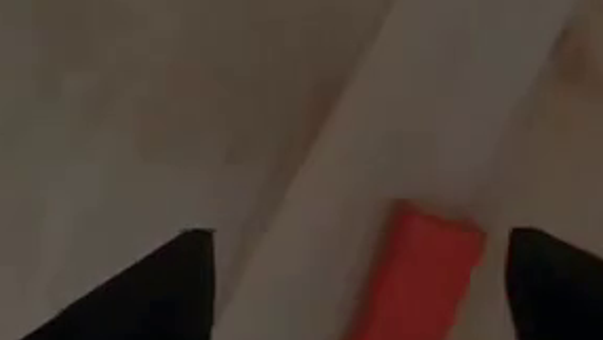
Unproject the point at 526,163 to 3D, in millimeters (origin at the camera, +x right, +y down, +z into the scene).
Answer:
(64, -2, 195)

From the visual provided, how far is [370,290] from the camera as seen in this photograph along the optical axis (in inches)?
7.56

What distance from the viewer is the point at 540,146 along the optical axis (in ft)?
0.638

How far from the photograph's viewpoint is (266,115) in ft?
0.596

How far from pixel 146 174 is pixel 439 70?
0.083m

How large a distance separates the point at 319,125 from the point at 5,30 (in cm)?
8.3

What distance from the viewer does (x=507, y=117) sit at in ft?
0.625

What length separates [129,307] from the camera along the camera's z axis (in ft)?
0.253

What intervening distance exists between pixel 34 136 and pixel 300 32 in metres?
0.073

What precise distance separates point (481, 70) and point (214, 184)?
7.9cm

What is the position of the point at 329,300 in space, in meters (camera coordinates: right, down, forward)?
(0.008, 0.038, 0.199)

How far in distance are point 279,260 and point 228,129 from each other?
1.58 inches

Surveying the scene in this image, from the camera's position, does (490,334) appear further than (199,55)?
Yes

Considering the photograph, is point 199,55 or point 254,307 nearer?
point 199,55

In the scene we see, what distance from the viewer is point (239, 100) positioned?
18.0 cm

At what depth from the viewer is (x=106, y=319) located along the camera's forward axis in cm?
7.4

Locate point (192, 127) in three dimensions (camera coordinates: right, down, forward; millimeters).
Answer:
(-29, -11, 180)

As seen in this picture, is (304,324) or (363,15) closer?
(363,15)

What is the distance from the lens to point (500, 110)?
190mm

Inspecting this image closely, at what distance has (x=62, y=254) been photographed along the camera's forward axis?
0.185 m
